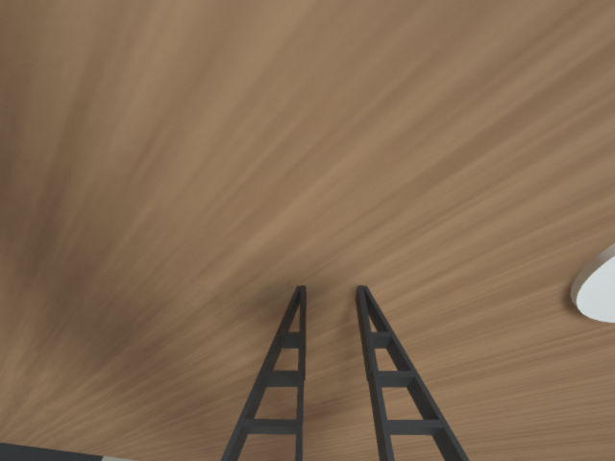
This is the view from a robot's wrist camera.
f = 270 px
Find the distance between the spot at (167,240) and the camera.
Options: 0.112 m | 0.066 m | 0.189 m
=> 0.112 m
Find the distance between the spot at (138,119) and the camera.
Options: 0.044 m | 0.078 m
=> 0.078 m
Find the distance between the spot at (281,114) and the camera.
Options: 0.112 m | 0.076 m
=> 0.076 m
Find the distance between the spot at (141,164) and the camera.
Options: 0.183 m | 0.061 m | 0.088 m | 0.127 m
=> 0.088 m
Find the distance between the spot at (124,57) and the camera.
Options: 0.030 m | 0.068 m | 0.045 m | 0.020 m
=> 0.068 m
